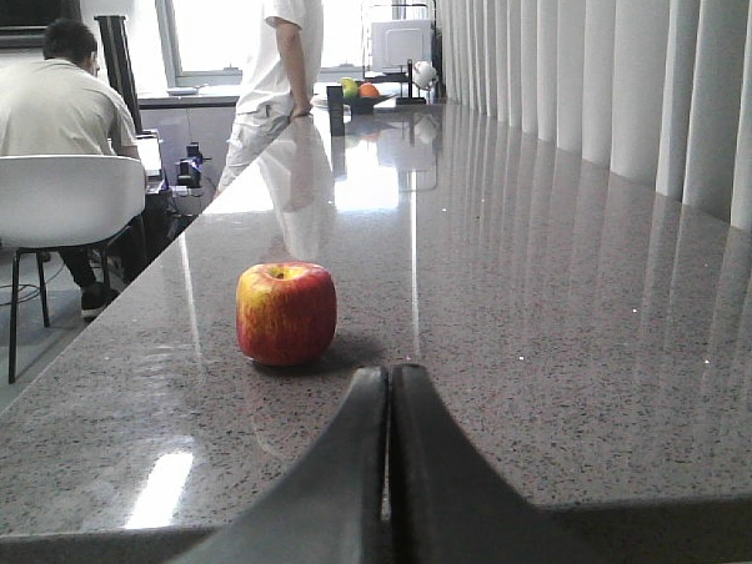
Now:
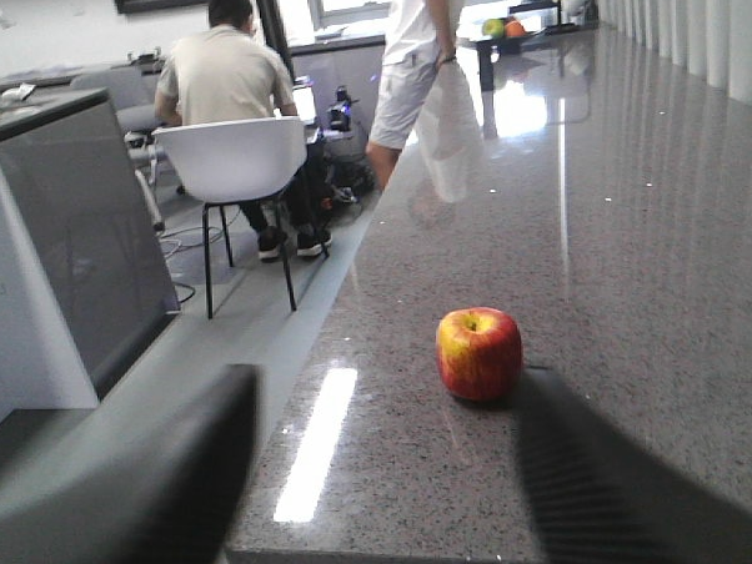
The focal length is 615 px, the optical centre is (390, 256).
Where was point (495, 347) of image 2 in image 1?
[302, 294]
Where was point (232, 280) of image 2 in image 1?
[46, 340]
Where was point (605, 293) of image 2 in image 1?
[435, 276]
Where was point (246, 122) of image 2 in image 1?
[73, 157]
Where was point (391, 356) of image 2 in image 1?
[185, 333]
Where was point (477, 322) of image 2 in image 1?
[286, 273]
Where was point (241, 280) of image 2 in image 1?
[57, 340]
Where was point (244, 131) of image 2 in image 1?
[71, 167]
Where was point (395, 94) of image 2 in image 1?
[246, 143]
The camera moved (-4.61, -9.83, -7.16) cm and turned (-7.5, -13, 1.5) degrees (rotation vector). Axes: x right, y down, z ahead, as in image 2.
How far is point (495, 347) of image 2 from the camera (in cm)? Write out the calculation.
Match in image 1: (302, 294)
Lens distortion: small
Without the rotation = (302, 294) rotated by (7.5, 13, -1.5) degrees = (442, 214)
Disparity in y = 214 - 347 = -133 px
Pixels from centre = 214 - 256 = -42 px
Depth = (focal length · move down - pixels from centre · move ahead) / disparity = (615 · (-9.83) - (-42) · (-7.16)) / (-133) = (-6045.45 - 300.72) / (-133) = -6346.17 / (-133) = 47.7 cm
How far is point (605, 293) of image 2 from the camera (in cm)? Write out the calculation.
Match in image 1: (435, 276)
Lens distortion: small
Without the rotation = (435, 276) rotated by (7.5, 13, -1.5) degrees = (580, 191)
Disparity in y = 191 - 293 = -102 px
Pixels from centre = 191 - 256 = -65 px
Depth = (focal length · move down - pixels from centre · move ahead) / disparity = (615 · (-9.83) - (-65) · (-7.16)) / (-102) = (-6045.45 - 465.4) / (-102) = -6510.85 / (-102) = 63.8 cm
